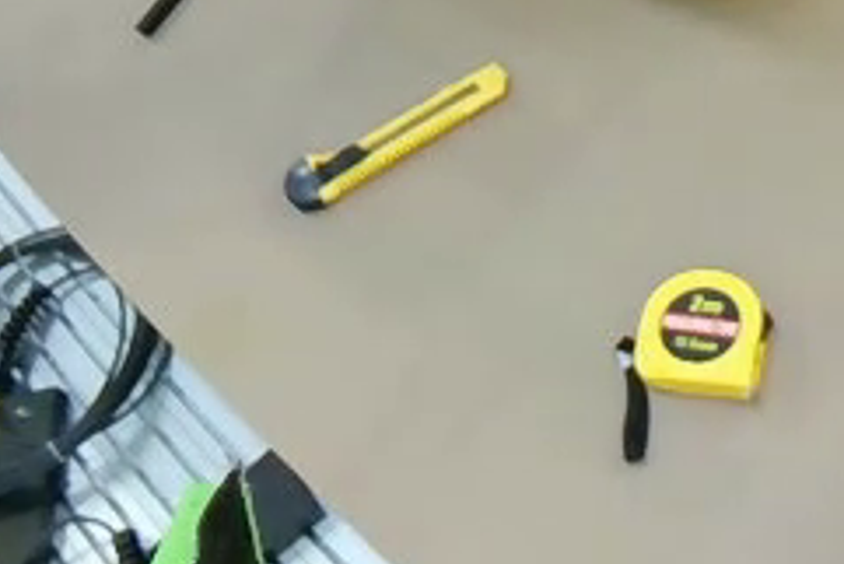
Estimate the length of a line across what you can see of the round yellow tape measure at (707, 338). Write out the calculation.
Actual size: about 7.4 cm
Endpoints: (628, 384), (762, 308)
Size in the image = sqrt((762 - 628)^2 + (384 - 308)^2) = 154 px
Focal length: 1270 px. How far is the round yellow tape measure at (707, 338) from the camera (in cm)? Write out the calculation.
Distance = focal length * actual size / size in the image = 1270 * 7.4 / 154 = 61.0 cm
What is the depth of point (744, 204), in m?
0.639
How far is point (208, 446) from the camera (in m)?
0.828
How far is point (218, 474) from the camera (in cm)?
81.0
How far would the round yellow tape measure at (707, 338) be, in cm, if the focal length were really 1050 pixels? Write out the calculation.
Distance = focal length * actual size / size in the image = 1050 * 7.4 / 154 = 50.5 cm
